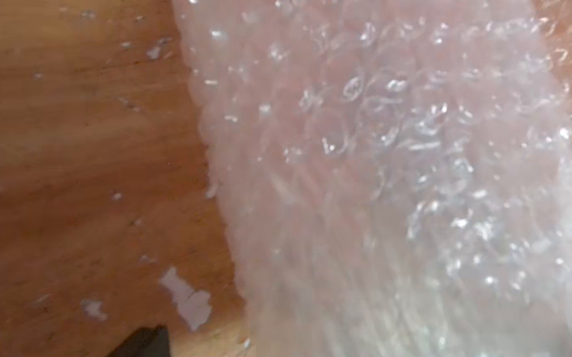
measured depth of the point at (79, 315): 0.15 meters
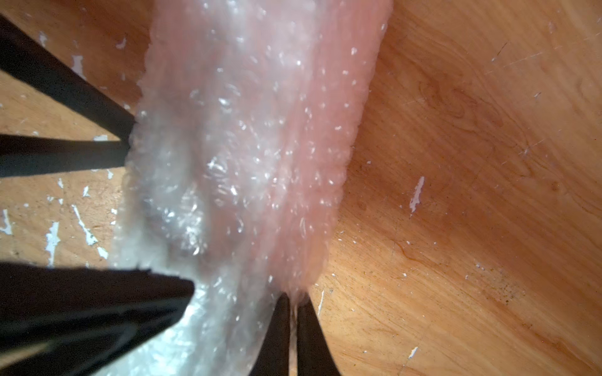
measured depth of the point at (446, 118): 0.17 meters
